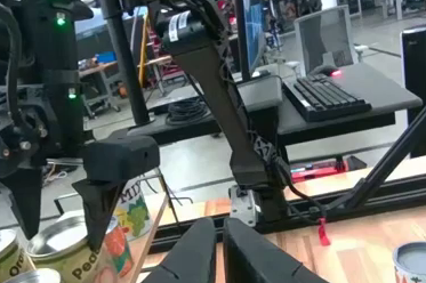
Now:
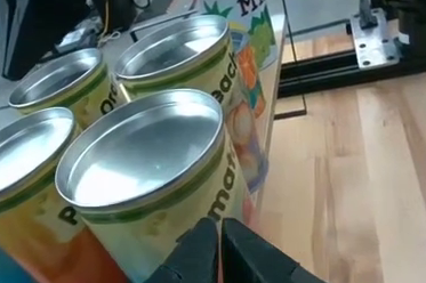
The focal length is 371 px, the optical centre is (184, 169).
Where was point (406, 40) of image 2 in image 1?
[259, 209]
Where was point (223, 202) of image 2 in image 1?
out of view
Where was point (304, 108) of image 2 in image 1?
hidden
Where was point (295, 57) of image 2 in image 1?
[190, 216]
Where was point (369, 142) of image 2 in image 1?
out of view
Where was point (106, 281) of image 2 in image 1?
out of view
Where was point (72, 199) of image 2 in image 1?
out of view
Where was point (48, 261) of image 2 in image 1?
out of view
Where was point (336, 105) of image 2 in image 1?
hidden
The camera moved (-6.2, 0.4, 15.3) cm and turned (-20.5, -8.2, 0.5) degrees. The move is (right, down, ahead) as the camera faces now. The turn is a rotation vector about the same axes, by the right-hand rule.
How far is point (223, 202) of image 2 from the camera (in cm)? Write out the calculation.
Match in image 1: out of view, so can't triangulate
Estimated depth ≈ 13.1 cm
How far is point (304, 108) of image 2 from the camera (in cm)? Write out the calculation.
Match in image 1: hidden, so can't triangulate
Estimated depth ≈ 52.8 cm
